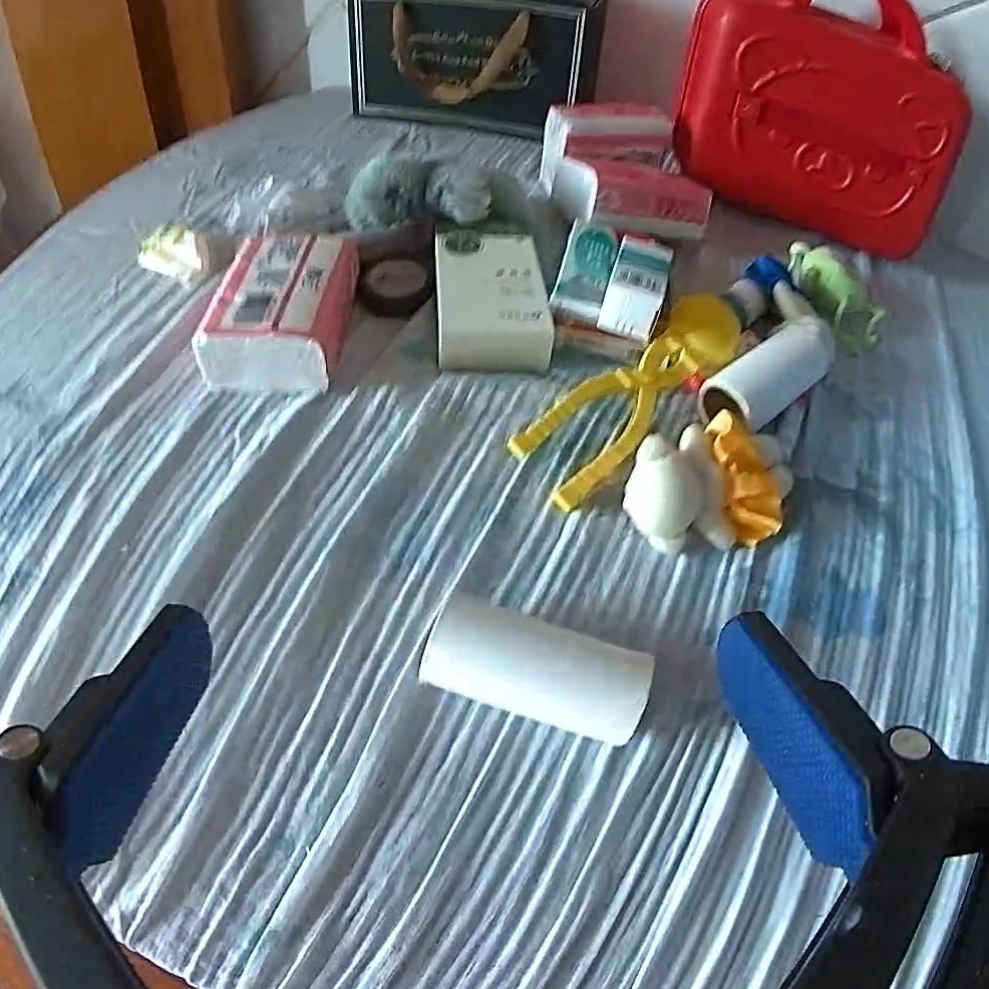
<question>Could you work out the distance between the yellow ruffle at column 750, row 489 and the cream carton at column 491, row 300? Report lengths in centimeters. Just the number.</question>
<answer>20.6</answer>
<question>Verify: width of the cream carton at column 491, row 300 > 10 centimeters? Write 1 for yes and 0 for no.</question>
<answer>0</answer>
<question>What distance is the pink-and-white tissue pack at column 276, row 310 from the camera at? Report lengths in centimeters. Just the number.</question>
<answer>37.5</answer>
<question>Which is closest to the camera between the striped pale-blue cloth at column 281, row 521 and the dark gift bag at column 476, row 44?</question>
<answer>striped pale-blue cloth</answer>
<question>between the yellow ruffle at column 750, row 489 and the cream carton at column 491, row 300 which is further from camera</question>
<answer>cream carton</answer>
